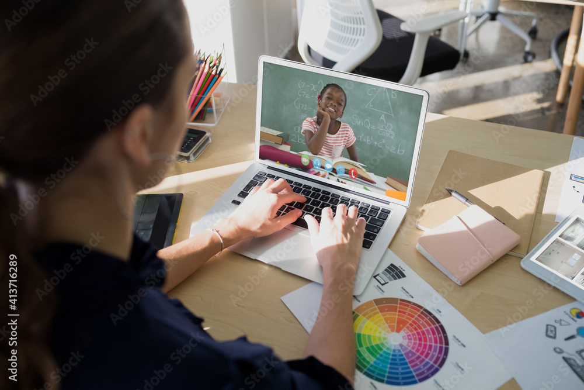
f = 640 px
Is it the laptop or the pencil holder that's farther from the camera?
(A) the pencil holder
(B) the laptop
(A)
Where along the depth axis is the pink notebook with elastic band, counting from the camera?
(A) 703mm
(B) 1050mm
(B)
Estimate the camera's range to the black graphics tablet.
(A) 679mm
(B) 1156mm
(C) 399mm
(B)
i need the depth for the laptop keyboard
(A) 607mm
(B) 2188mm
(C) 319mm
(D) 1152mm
(D)
